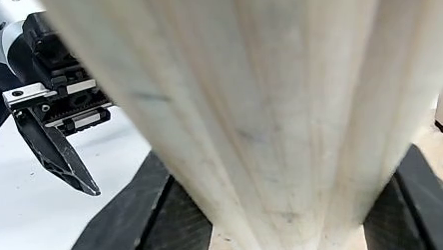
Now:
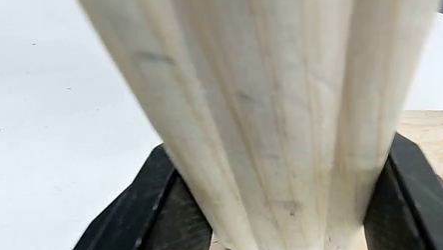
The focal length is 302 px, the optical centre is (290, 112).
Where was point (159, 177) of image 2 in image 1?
on the gripper
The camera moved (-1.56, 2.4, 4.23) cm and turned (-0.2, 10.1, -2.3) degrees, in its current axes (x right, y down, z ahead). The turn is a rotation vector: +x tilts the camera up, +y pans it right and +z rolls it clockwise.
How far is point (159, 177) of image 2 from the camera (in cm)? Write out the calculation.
In image 1: it moves with the camera, so can't triangulate
Depth ≈ 6.3 cm
